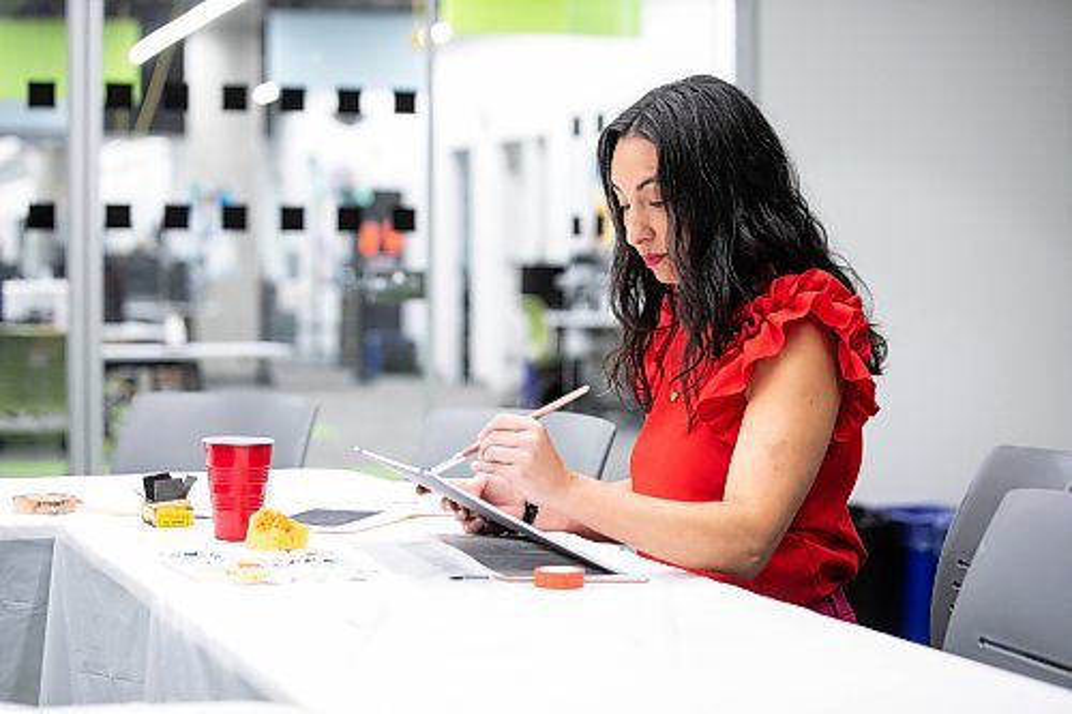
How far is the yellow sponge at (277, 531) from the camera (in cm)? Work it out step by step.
Opposite edges: (247, 531), (309, 530)
Physical size ~ 9.1 cm
Size in pixels = sqrt((309 - 247)**2 + (531 - 530)**2) = 62 px
Focal length ~ 1600 px
Depth = focal length * physical size / size in pixels = 1600 * 9.1 / 62 = 234.8 cm
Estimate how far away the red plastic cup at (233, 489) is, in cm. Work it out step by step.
Opposite edges: (238, 436), (238, 541)
Physical size ~ 16.0 cm
Size in pixels = 541 - 436 = 105 px
Depth = focal length * physical size / size in pixels = 1600 * 16.0 / 105 = 243.8 cm
